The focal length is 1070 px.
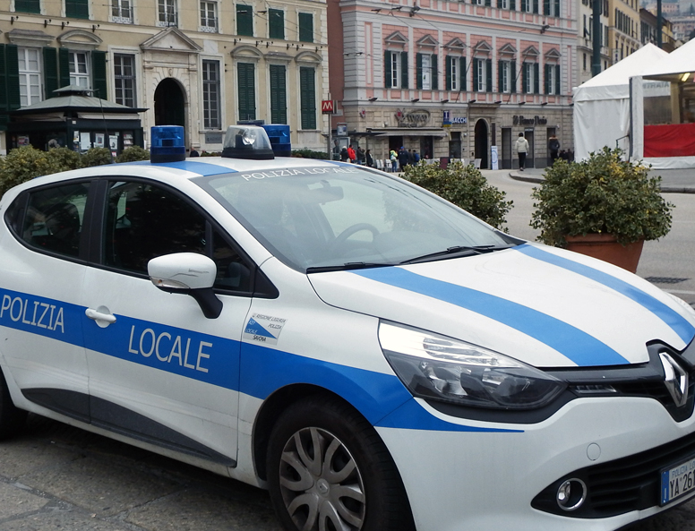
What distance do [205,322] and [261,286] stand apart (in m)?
0.28

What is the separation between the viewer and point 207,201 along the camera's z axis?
4.37 m

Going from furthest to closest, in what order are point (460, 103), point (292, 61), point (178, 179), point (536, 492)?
point (460, 103)
point (292, 61)
point (178, 179)
point (536, 492)

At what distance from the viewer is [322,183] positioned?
15.5 ft

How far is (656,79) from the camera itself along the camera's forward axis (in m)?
30.1

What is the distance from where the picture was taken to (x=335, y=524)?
3.59 meters

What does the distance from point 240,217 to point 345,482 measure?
122 cm

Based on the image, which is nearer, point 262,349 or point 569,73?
point 262,349

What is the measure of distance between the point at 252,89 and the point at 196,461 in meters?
44.7

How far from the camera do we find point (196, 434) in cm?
415

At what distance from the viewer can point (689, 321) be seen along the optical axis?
4031 mm

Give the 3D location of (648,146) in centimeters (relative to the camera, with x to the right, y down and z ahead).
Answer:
(870, -344, 3102)

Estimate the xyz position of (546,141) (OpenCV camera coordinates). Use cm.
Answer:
(1252, -776, 6745)

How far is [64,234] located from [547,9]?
212ft

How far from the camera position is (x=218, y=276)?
13.7 ft

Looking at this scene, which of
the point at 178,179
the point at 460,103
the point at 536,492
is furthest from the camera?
the point at 460,103

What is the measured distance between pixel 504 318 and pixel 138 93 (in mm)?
41401

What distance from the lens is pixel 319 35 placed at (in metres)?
50.9

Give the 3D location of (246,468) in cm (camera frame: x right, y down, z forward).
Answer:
(-37, 75, 397)

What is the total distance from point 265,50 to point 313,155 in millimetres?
7149

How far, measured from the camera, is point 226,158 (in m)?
5.08

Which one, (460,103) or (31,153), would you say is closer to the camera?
(31,153)

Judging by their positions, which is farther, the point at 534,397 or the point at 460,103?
the point at 460,103
